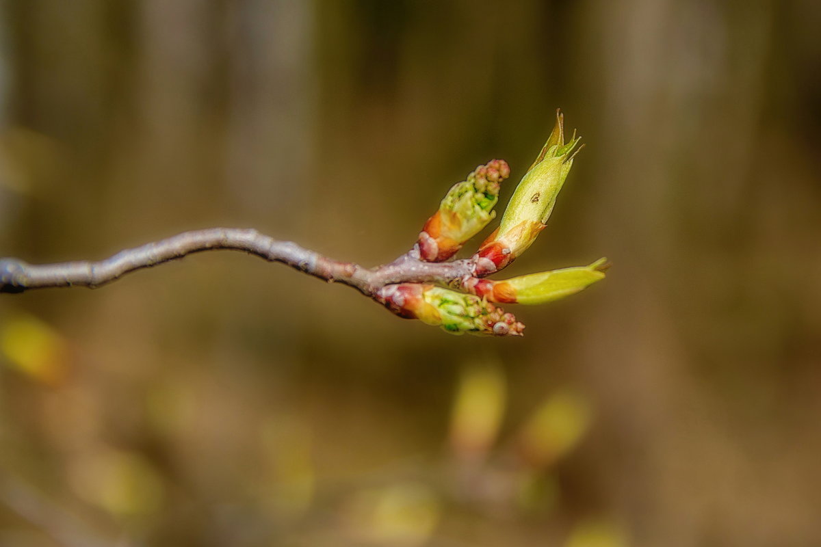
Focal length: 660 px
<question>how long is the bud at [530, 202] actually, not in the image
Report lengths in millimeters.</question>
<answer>25 mm</answer>
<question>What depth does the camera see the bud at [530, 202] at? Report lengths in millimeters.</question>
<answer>95 mm</answer>
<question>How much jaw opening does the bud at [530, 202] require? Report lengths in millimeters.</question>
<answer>6 mm</answer>
